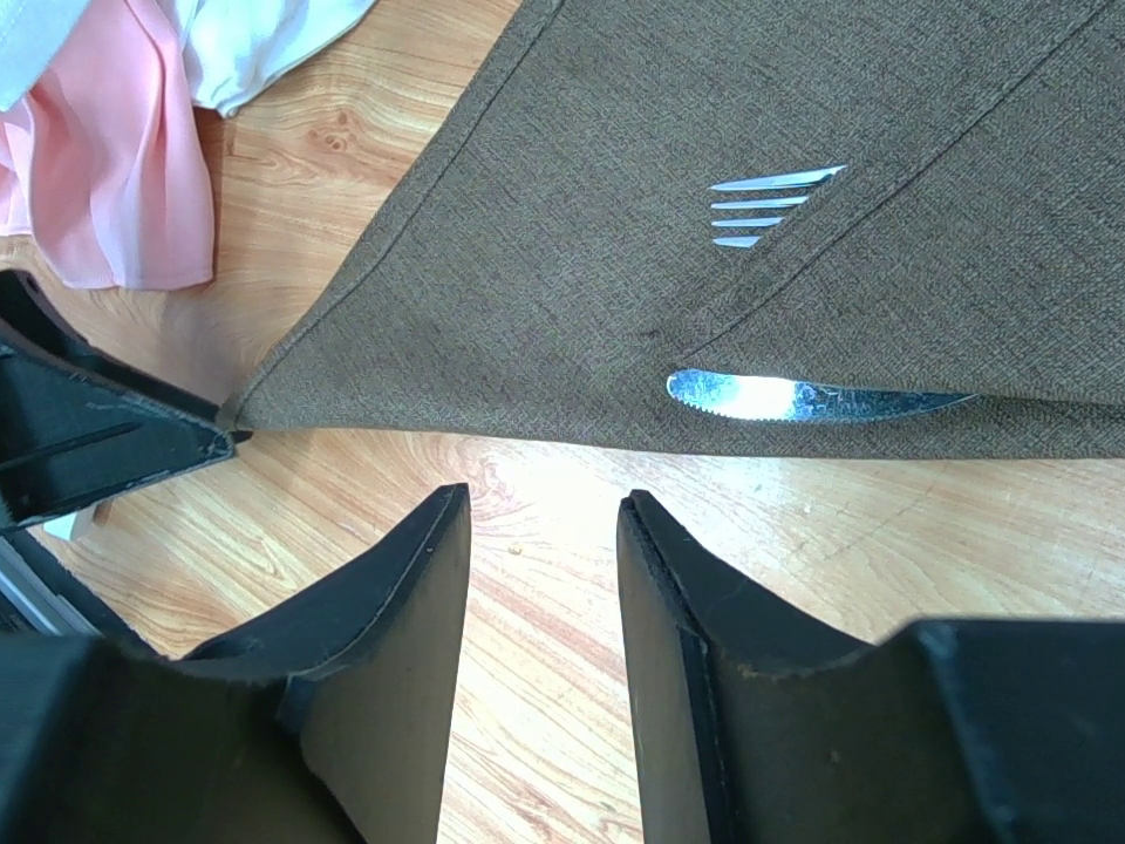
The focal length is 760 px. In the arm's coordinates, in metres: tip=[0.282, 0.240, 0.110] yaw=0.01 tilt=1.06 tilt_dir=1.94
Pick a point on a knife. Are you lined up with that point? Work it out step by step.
Knife: at (816, 397)
Spot straight below the gripper: (712, 493)
Error right in the picture ≈ 0.032 m
Error up in the picture ≈ 0.027 m
Picture right, in the arm's axes = (cos(yaw), sin(yaw)) = (cos(0.01), sin(0.01)) = (1.000, 0.010)
Picture up, in the arm's axes = (-sin(yaw), cos(yaw)) = (-0.010, 1.000)
Move = error right × picture right + error up × picture up = 0.032 × (1.000, 0.010) + 0.027 × (-0.010, 1.000) = (0.032, 0.027) m
Target = tip + move = (0.282, 0.240) + (0.032, 0.027) = (0.314, 0.267) m
Distance to move = √(0.032² + 0.027²) = 0.042 m
Lined up (within 0.02 m)? 0.042 ≥ 0.02, so no
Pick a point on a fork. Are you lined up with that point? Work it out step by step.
Fork: at (768, 202)
Spot straight below the gripper: (712, 493)
Error right in the picture ≈ 0.022 m
Error up in the picture ≈ 0.084 m
Picture right, in the arm's axes = (cos(yaw), sin(yaw)) = (cos(0.01), sin(0.01)) = (1.000, 0.010)
Picture up, in the arm's axes = (-sin(yaw), cos(yaw)) = (-0.010, 1.000)
Move = error right × picture right + error up × picture up = 0.022 × (1.000, 0.010) + 0.084 × (-0.010, 1.000) = (0.021, 0.084) m
Target = tip + move = (0.282, 0.240) + (0.021, 0.084) = (0.303, 0.324) m
Distance to move = √(0.021² + 0.084²) = 0.087 m
Lined up (within 0.02 m)? 0.087 ≥ 0.02, so no
